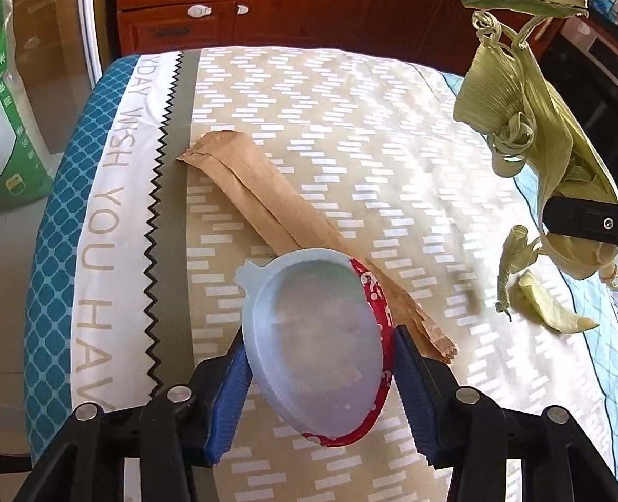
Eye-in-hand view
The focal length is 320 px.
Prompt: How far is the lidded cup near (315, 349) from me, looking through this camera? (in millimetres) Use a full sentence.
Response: In camera coordinates, the lidded cup near (315, 349) has a depth of 111 millimetres.

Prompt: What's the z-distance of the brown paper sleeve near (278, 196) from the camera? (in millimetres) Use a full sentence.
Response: Judging by eye, the brown paper sleeve near (278, 196) is 168 millimetres from the camera.

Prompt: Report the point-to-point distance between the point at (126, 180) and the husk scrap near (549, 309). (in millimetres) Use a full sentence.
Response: The direct distance between the point at (126, 180) and the husk scrap near (549, 309) works out to 301 millimetres.

